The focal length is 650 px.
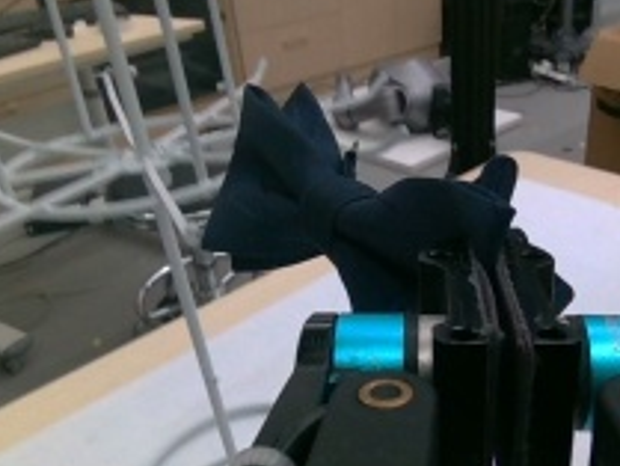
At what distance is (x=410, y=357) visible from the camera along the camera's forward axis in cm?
8.3

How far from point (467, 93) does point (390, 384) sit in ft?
5.224

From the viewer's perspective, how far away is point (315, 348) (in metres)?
0.087

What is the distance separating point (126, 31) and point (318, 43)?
1.607m

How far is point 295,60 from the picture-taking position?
3067 mm

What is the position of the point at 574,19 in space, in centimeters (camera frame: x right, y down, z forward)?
(148.2, -120.9, 348.5)

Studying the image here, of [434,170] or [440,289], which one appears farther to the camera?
[434,170]

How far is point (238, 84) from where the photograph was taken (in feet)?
9.588

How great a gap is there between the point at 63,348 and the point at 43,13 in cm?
85.5

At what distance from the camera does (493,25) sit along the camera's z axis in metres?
1.494

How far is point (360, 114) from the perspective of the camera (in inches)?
103.48

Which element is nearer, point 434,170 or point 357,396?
point 357,396

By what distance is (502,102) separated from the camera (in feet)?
9.972

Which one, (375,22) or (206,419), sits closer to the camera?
(206,419)

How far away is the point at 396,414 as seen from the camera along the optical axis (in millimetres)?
66

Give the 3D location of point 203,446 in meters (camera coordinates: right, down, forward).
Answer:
(-0.063, 0.129, 0.397)

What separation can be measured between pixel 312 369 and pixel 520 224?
0.550 metres

